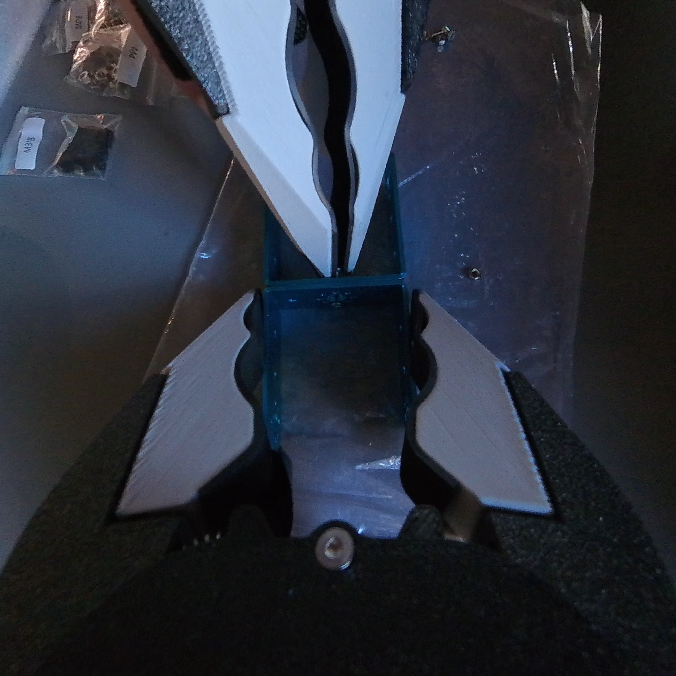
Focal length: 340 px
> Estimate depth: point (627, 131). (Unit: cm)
approx. 17.1 cm
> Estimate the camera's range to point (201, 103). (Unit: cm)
approx. 9.7 cm
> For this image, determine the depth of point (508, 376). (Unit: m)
approx. 0.090 m
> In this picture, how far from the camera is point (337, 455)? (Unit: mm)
approx. 144 mm
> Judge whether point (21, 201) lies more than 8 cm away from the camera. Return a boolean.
true
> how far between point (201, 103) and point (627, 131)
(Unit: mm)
approx. 206 mm
